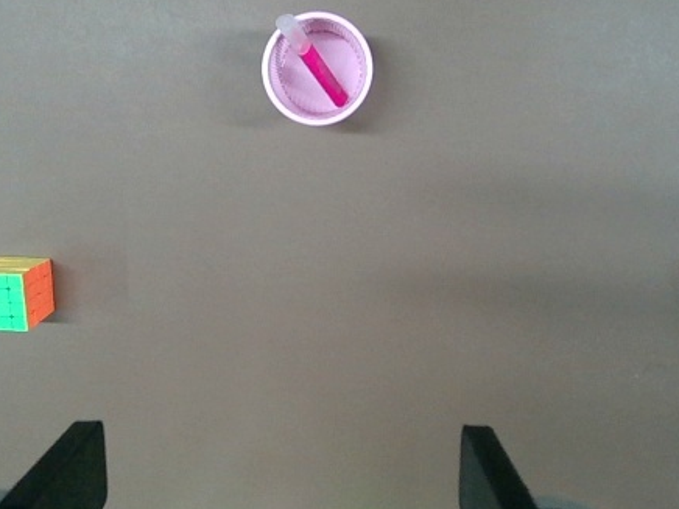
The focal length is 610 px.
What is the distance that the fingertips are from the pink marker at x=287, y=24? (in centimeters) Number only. 38.0
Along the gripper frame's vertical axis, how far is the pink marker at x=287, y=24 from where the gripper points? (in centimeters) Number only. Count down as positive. -19.8
